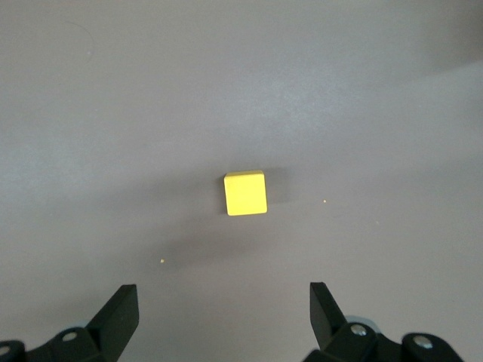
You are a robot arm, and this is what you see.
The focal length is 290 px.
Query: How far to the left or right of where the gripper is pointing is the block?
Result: 0.016 meters to the right
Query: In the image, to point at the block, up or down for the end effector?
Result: up
